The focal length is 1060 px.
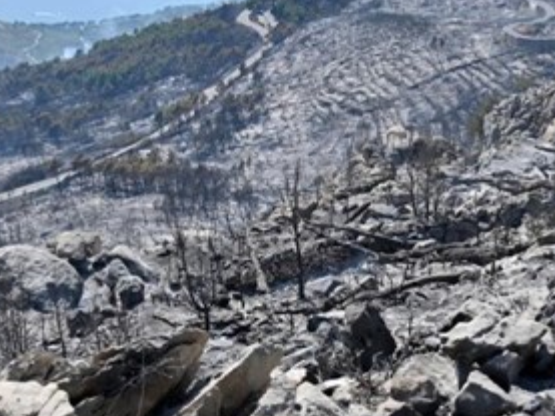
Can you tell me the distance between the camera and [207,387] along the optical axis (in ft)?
18.6

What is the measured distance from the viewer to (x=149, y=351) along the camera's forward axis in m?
5.83

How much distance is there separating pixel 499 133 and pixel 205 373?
23.5m

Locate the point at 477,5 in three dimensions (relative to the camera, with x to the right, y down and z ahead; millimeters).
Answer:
(10819, -10984, 57087)

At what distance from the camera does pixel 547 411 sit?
5.55 metres

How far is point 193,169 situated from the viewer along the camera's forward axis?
41398mm

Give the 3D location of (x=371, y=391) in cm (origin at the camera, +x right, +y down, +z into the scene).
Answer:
(55, 106, 613)

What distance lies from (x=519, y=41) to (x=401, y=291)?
39.0 metres

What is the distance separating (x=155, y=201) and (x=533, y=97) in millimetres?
14468

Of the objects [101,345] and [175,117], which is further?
[175,117]

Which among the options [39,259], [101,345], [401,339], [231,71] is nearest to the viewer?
[401,339]

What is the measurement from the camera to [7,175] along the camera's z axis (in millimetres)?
53517

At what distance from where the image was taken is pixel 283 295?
1355 cm

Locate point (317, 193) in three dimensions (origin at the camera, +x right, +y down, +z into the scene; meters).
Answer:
(0.88, -0.32, 23.00)

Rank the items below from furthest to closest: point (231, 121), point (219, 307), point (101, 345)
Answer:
point (231, 121) → point (219, 307) → point (101, 345)

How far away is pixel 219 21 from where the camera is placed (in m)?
73.0

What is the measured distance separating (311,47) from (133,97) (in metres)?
14.9

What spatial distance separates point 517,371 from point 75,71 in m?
72.8

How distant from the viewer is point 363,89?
4718 centimetres

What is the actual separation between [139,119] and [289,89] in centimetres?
1287

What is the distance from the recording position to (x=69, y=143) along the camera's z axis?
6023cm

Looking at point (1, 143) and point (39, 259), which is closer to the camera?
point (39, 259)

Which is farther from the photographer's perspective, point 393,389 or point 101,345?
point 101,345
